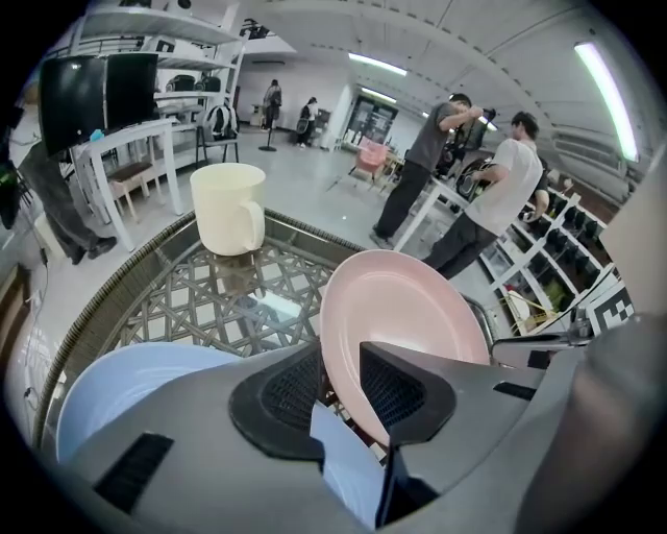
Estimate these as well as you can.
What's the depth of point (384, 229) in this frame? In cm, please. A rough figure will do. 145
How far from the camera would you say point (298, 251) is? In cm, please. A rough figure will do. 24
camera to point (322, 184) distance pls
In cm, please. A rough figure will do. 220
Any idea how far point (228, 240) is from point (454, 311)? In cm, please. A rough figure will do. 33
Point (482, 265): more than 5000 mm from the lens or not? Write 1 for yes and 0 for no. 0
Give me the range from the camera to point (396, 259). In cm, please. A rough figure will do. 23
